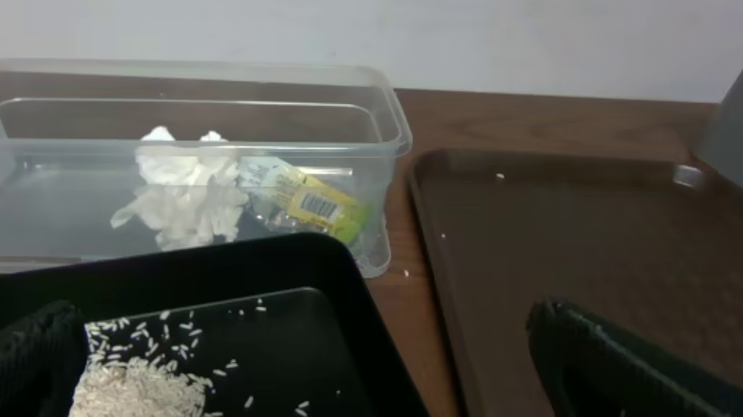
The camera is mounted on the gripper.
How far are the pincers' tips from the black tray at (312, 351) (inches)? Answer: 7.7 inches.
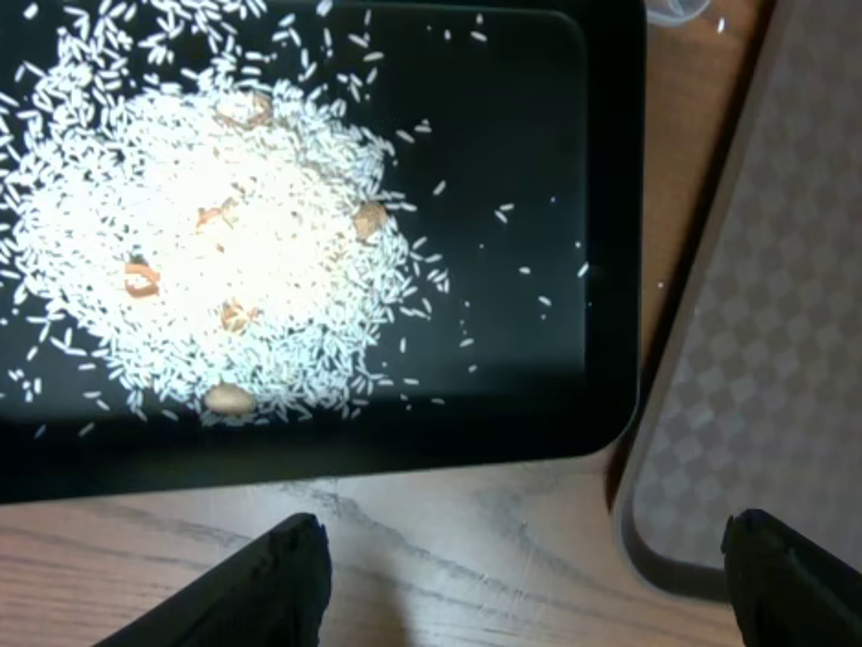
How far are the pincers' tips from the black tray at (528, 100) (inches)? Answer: 7.8 inches.
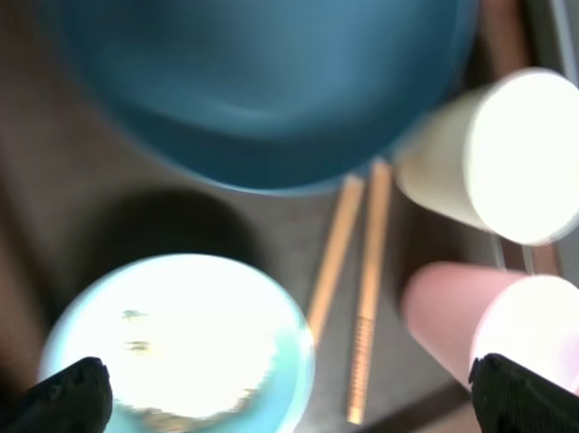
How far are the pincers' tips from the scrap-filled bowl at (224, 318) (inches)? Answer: 5.6 inches.
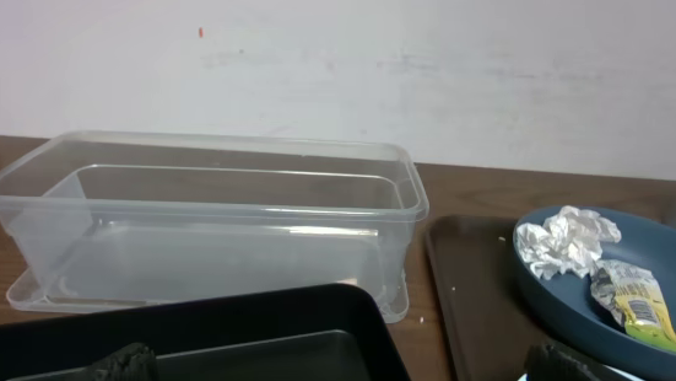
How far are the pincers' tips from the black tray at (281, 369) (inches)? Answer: 8.0 inches.
